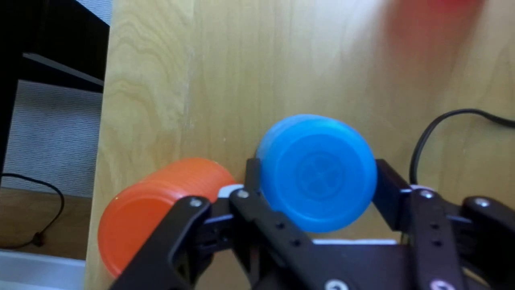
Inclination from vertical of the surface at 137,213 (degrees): 88°
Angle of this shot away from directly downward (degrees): 3°
